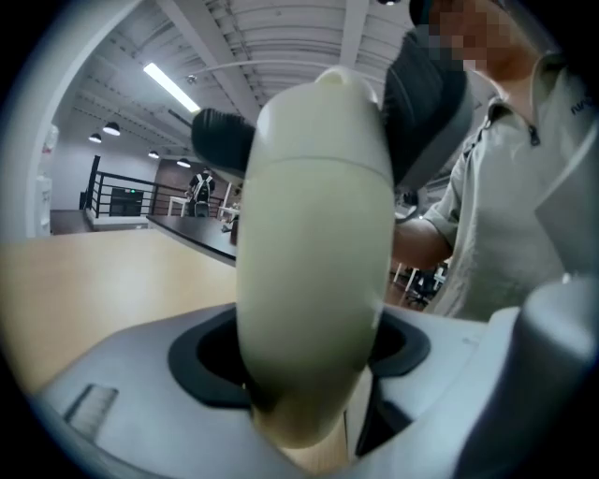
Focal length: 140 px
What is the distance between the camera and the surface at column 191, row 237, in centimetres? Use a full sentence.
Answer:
The range from the camera to the surface at column 191, row 237 is 68.8 cm.
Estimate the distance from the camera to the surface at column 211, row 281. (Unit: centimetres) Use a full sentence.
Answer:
The depth of the surface at column 211, row 281 is 40.5 cm.
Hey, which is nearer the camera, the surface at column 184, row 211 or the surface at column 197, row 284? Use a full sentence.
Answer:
The nearer to the camera, of the surface at column 184, row 211 and the surface at column 197, row 284, is the surface at column 197, row 284.
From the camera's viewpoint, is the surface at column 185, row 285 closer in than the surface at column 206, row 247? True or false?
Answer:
true
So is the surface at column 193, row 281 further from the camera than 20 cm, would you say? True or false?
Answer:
true
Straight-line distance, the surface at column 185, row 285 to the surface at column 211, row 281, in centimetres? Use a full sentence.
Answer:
The surface at column 185, row 285 and the surface at column 211, row 281 sit about 8.6 cm from each other.
